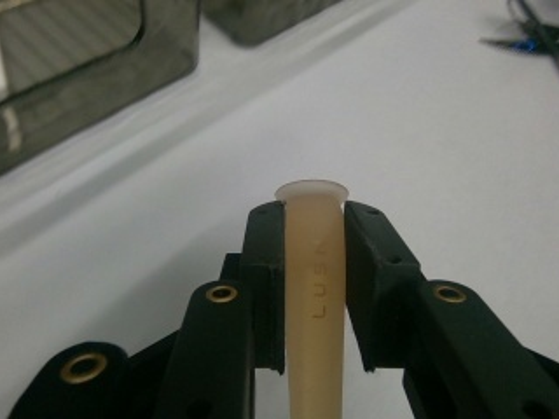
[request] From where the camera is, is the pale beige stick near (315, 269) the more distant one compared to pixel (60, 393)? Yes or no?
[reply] Yes
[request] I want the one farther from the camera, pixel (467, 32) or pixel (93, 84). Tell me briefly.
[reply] Pixel (467, 32) is deeper.
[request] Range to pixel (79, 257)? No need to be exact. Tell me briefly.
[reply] Close to 14cm.
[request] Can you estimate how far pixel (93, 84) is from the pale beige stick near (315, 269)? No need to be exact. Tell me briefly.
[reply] approx 12cm
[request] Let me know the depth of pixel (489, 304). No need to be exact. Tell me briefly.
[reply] Roughly 16cm from the viewpoint.
